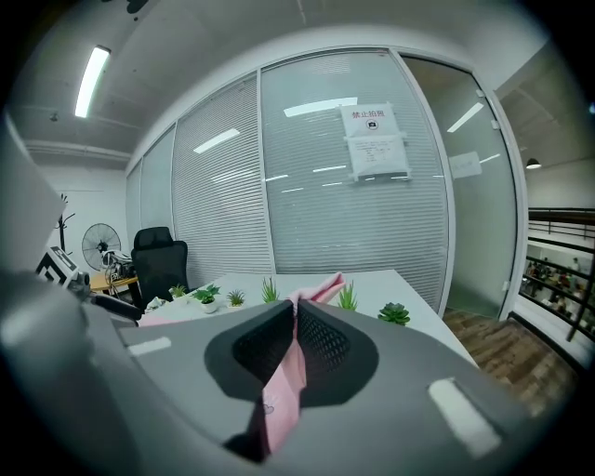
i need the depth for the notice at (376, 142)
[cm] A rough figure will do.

64cm

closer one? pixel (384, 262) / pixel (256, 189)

pixel (384, 262)

